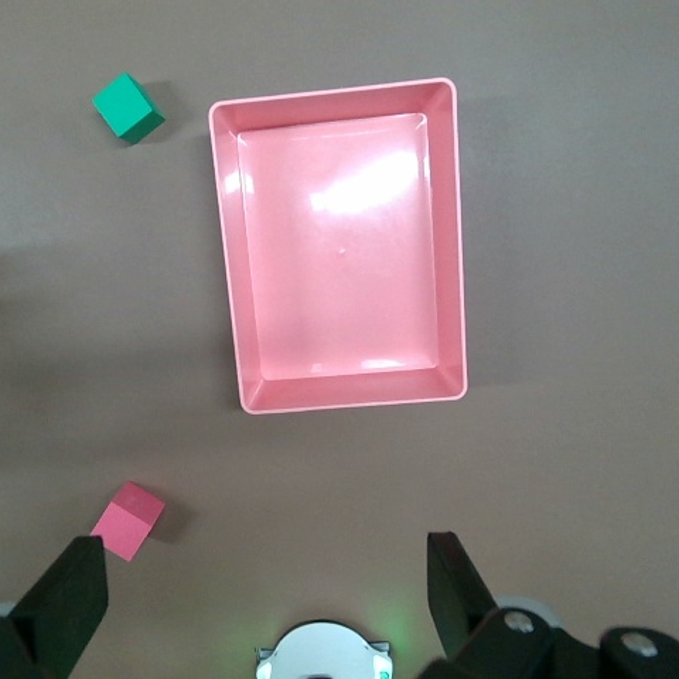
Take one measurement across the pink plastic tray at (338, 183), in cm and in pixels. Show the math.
True span: about 32.6 cm
Opposite edges: (331, 91), (362, 405)
Span in pixels = sqrt((362 - 331)^2 + (405 - 91)^2) = 316 px
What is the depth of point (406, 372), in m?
0.67
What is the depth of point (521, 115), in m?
0.61
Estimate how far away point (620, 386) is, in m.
0.67
